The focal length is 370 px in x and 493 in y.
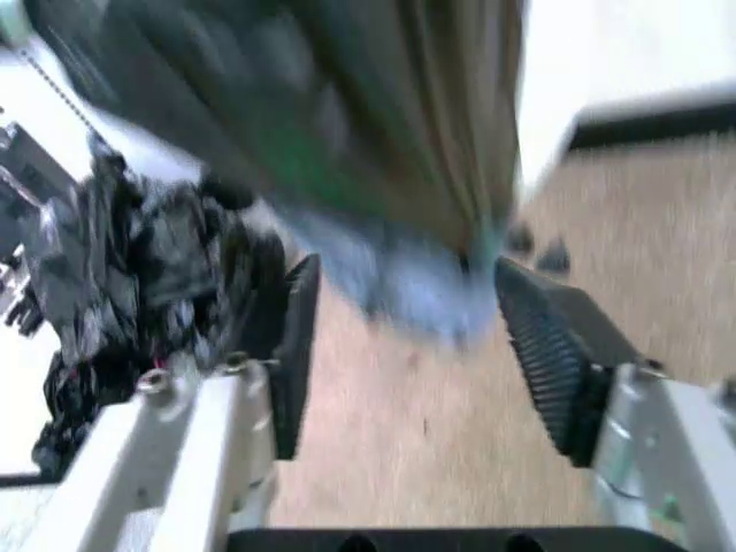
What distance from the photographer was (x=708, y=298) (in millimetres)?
400

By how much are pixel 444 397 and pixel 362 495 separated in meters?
0.143

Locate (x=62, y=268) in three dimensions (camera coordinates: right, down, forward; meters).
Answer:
(-0.696, -0.012, 0.841)

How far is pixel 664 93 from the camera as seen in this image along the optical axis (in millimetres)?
480

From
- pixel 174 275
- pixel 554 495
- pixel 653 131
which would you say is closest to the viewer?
pixel 554 495

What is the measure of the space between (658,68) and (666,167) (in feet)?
0.334

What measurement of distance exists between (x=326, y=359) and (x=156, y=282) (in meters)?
0.447

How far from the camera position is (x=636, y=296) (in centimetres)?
44.0

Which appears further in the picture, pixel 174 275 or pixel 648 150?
pixel 174 275

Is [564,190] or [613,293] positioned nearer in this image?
[613,293]

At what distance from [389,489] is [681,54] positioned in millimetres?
532

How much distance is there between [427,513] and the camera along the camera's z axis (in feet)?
1.420

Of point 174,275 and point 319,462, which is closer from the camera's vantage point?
point 319,462

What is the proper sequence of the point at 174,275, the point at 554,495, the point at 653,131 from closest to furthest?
the point at 554,495
the point at 653,131
the point at 174,275

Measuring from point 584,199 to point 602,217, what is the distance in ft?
0.124

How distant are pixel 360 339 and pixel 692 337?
42.9 centimetres

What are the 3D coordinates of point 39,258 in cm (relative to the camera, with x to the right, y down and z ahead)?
(-75.4, -3.0, 84.7)

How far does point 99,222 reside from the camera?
31.84 inches

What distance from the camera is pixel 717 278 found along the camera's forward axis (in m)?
0.407

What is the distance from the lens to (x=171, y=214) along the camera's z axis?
834 millimetres

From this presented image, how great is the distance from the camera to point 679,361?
0.382 metres

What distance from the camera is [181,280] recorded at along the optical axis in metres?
0.819

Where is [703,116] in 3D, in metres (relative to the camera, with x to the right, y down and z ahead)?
(0.428, -0.152, 0.475)
